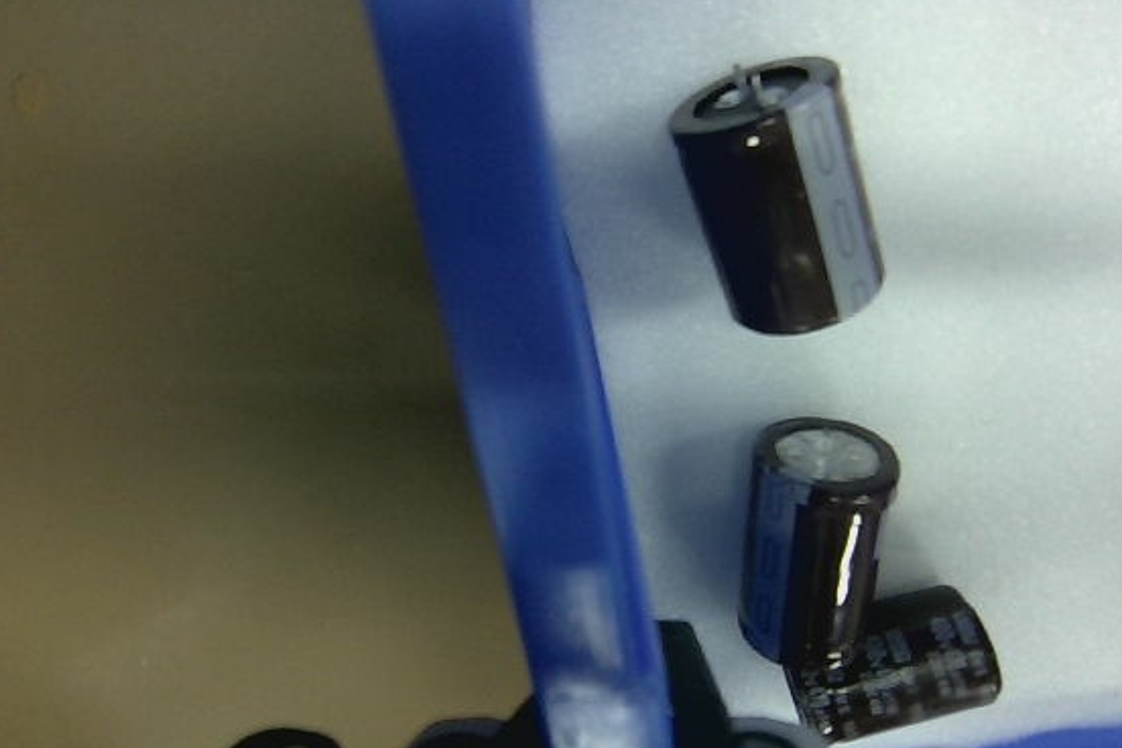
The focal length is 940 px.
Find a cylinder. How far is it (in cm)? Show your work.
Pixel: (765, 143)
Opposite edges: (701, 216), (861, 179)
Apparent size = √((861 - 701)² + (216 - 179)²) = 164 px
Actual size ≈ 2.9 cm
Depth = focal length × actual size / apparent size = 940 × 2.9 / 164 = 16.6 cm
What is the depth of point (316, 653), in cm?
29.0
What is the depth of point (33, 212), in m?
0.224
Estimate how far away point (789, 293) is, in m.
0.169
